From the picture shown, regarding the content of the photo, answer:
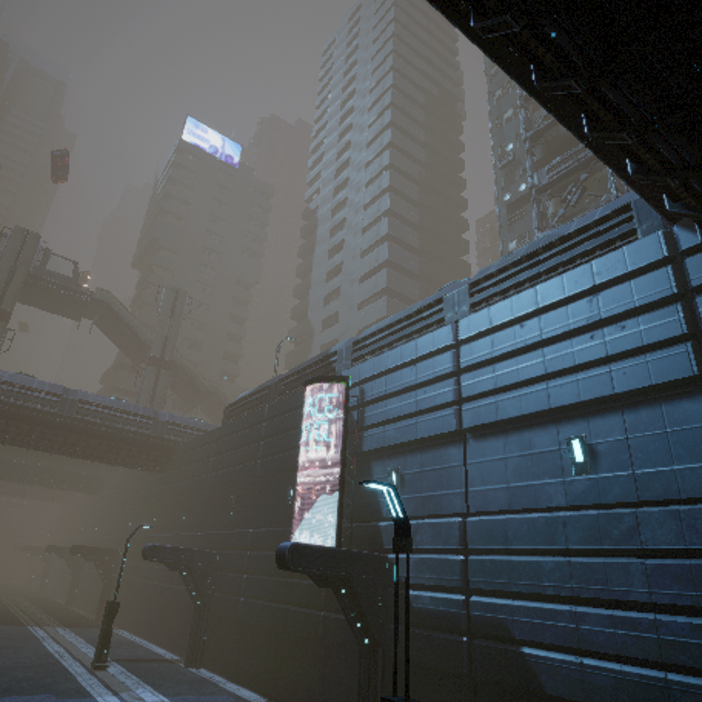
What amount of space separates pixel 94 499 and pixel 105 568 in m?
16.6

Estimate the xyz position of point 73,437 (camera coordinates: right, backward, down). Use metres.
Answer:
(-17.69, -29.77, 5.53)

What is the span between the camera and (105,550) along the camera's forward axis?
3574 centimetres

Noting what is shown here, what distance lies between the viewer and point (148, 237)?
68.4 m

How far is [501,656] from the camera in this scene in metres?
11.4

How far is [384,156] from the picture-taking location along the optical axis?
5247 centimetres

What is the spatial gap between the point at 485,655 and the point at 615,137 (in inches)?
434

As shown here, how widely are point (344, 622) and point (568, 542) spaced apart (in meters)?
8.03

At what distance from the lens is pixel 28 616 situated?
108 ft

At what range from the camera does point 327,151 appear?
213 feet

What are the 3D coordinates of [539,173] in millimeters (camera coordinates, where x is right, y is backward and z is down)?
(11320, -31257, -10808)

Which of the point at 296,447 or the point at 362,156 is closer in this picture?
the point at 296,447

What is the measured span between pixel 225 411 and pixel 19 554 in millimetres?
66394

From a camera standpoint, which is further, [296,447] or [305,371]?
[305,371]

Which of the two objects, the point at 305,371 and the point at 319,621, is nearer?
the point at 319,621

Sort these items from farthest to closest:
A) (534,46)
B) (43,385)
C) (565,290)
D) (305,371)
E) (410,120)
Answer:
(410,120), (43,385), (305,371), (565,290), (534,46)

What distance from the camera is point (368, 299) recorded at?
46941mm

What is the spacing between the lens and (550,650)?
1087 cm

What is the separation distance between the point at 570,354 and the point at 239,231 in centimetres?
6954

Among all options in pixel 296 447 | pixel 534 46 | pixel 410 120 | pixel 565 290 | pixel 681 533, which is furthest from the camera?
pixel 410 120

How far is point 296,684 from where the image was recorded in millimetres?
16702

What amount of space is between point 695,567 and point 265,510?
53.9 ft

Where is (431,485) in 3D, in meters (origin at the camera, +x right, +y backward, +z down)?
(2.34, -14.85, 4.01)
